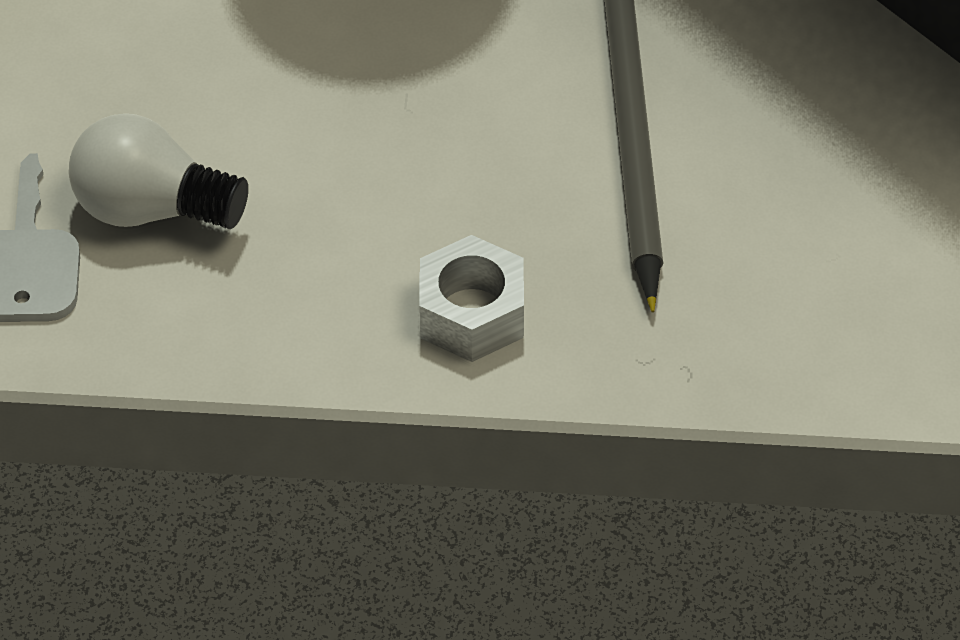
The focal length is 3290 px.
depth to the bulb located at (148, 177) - 818 mm
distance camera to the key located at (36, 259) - 828 mm
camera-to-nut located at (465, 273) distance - 820 mm
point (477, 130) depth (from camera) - 858 mm
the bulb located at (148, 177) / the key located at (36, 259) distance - 37 mm
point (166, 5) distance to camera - 884 mm
